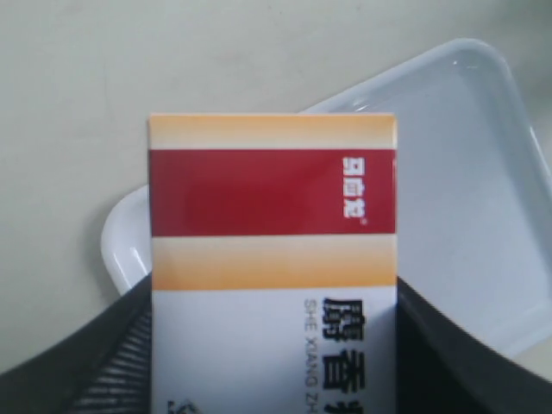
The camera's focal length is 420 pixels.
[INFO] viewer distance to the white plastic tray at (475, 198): 27.1cm.
